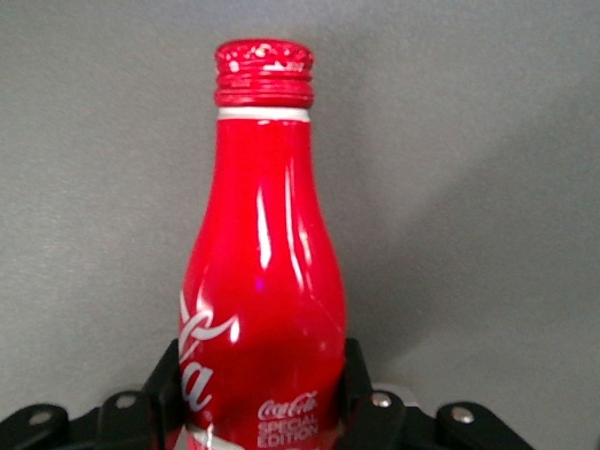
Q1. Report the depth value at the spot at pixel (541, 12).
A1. Roughly 0.144 metres.

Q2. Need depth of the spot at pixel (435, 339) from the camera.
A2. 0.164 metres from the camera.

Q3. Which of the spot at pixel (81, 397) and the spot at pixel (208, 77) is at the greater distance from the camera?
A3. The spot at pixel (81, 397), I'd say.

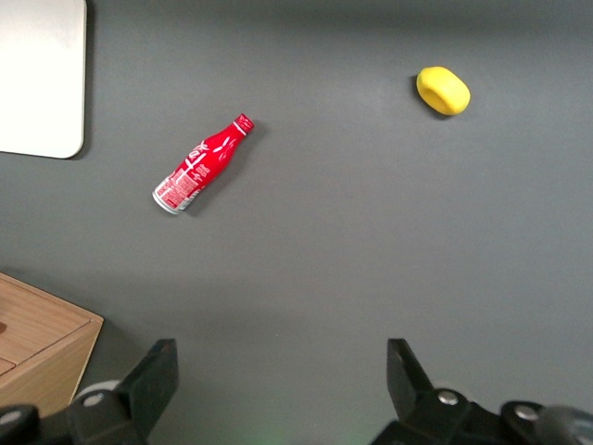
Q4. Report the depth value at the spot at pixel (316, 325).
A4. Roughly 0.608 metres.

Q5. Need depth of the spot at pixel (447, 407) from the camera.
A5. 0.091 metres from the camera.

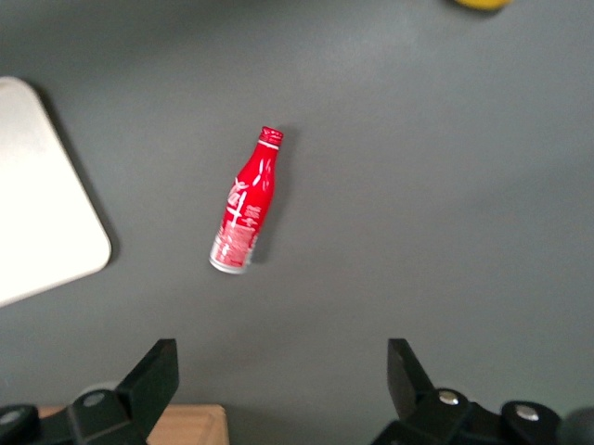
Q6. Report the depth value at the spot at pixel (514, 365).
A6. Roughly 0.524 metres.

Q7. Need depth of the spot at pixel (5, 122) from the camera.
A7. 0.458 metres from the camera.

